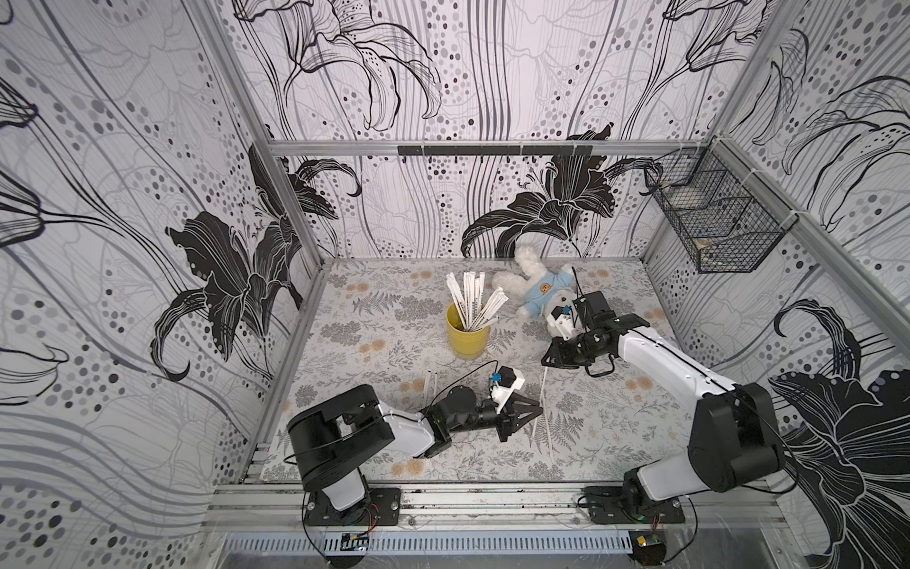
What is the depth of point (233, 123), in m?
0.827
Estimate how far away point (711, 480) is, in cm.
45.8
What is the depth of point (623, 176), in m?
1.039
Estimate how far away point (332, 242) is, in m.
1.216
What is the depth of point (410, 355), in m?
1.001
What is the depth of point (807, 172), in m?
0.694
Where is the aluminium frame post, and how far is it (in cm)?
(206, 14), 70.1 cm
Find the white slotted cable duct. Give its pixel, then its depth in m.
(568, 543), 0.712 m
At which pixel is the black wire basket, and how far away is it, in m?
(723, 211), 0.905 m
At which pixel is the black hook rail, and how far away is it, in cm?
(401, 150), 92.0 cm
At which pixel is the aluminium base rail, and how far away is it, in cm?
(419, 506), 76.5 cm
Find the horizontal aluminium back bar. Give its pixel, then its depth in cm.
(486, 147), 94.9 cm
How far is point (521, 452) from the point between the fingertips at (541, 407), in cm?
15.7
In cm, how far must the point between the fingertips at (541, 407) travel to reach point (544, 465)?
16.6
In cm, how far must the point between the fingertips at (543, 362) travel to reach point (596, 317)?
21.6
